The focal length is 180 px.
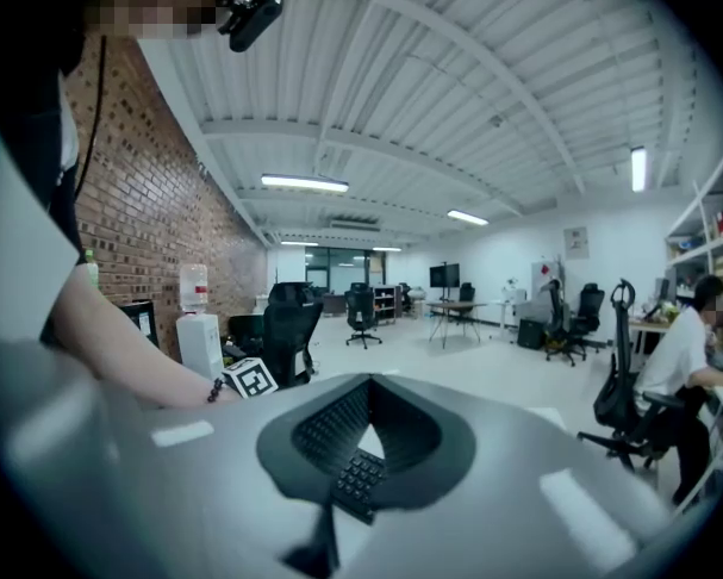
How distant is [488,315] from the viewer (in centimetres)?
376.7

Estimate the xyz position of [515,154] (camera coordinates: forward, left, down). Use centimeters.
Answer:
(158.2, -205.8, -184.6)

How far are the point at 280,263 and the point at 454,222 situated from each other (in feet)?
15.53

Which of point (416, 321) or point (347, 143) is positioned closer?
point (347, 143)

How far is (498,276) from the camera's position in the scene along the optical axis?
356.7 cm

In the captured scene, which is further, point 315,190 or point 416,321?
point 416,321

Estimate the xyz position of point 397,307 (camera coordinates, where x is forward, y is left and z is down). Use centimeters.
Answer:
(453.5, -91.9, 47.7)

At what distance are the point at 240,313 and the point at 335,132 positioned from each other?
3.28m

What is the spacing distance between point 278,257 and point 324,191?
89.94 inches

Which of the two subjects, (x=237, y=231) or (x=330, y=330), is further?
(x=330, y=330)

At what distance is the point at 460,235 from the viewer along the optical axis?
4625mm

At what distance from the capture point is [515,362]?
1850 mm

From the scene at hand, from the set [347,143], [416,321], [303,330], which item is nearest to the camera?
[303,330]

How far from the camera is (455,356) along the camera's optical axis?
7.649 feet

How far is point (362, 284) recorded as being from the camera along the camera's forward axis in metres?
2.92

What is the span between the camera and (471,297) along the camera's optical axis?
422.8 cm

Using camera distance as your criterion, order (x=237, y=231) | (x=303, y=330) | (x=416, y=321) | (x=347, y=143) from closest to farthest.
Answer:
1. (x=303, y=330)
2. (x=347, y=143)
3. (x=237, y=231)
4. (x=416, y=321)

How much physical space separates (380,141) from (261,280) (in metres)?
4.33

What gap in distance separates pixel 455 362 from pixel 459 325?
212.3 centimetres

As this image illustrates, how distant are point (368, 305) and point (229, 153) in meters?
3.07

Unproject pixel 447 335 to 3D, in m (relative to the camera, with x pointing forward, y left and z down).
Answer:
(3.340, -1.728, 0.935)

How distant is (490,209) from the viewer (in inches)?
130.25

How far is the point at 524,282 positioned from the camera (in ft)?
9.67
